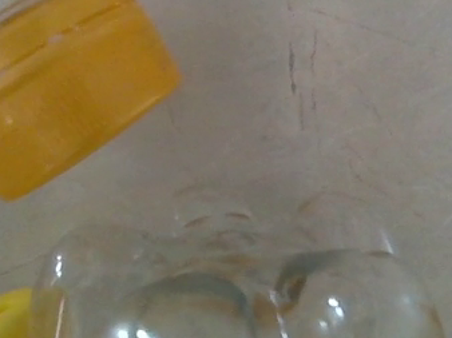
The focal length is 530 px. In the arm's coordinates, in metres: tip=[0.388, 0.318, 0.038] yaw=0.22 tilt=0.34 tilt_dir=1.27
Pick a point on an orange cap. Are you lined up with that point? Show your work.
Orange cap: pixel (43, 82)
Going straight down, the gripper lands at: (285, 314)
Gap right in the picture: about -0.032 m
Gap up in the picture: about 0.044 m
Picture right, in the arm's axes = (cos(yaw), sin(yaw)) = (cos(0.22), sin(0.22)) = (0.976, 0.218)
Picture up, in the arm's axes = (-sin(yaw), cos(yaw)) = (-0.218, 0.976)
Move = gap right * picture right + gap up * picture up = -0.032 * (0.976, 0.218) + 0.044 * (-0.218, 0.976) = (-0.041, 0.036) m
Target = tip + move = (0.388, 0.318) + (-0.041, 0.036) = (0.347, 0.354) m
Length of the move = sqrt((-0.041)^2 + 0.036^2) = 0.055 m
Lined up (within 0.02 m)? 0.055 >= 0.02, so no
